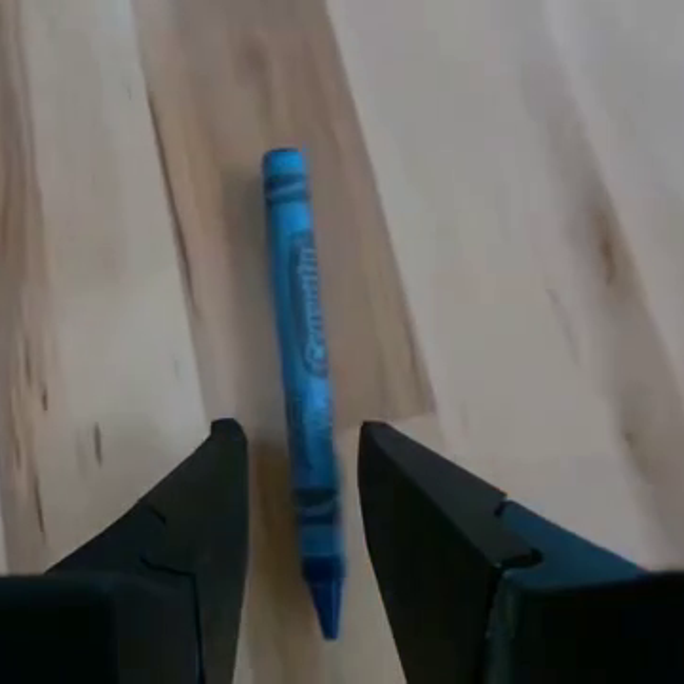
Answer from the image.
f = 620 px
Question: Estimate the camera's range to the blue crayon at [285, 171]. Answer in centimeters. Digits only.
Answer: 12.1

